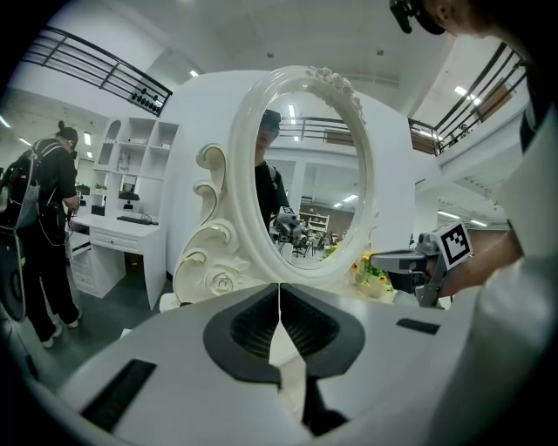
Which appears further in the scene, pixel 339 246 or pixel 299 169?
pixel 299 169

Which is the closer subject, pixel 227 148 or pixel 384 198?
pixel 227 148

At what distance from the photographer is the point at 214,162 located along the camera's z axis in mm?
192

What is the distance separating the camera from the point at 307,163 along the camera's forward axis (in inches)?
112.97

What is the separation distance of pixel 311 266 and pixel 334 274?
77mm

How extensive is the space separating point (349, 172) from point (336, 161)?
1.219 ft

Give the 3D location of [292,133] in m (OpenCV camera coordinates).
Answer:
(0.356, -2.150, 2.886)

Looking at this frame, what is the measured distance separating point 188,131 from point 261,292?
1910 mm

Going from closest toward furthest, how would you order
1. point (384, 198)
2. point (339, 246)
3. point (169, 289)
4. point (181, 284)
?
point (181, 284) < point (339, 246) < point (384, 198) < point (169, 289)

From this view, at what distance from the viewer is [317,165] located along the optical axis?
283.9 centimetres

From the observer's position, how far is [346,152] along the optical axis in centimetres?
269.7

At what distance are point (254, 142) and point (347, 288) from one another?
1.806ft

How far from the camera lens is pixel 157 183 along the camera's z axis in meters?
1.129

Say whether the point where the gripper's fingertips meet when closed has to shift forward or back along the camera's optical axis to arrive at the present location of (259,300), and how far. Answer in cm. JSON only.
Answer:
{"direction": "back", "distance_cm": 3.1}

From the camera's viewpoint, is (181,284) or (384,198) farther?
(384,198)

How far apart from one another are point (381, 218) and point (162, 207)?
1810mm

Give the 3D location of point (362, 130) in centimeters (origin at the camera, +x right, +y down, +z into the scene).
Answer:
(32.5, -35.1, 39.8)

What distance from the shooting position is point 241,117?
193 millimetres

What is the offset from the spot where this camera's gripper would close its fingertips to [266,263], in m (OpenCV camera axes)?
(-0.031, 0.030, 0.141)

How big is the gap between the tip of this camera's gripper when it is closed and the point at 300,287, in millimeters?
16

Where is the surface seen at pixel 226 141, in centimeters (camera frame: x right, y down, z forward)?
(-8.6, -13.2, 19.1)

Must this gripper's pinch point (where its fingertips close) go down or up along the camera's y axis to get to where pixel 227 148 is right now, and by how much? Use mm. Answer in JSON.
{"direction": "up", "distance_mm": 172}

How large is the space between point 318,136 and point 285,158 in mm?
1018

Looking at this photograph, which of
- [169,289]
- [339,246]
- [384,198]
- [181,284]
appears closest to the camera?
[181,284]

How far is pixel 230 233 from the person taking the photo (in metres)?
0.216

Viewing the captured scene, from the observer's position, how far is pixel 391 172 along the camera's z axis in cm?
55.0

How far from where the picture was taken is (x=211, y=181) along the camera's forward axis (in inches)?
7.69
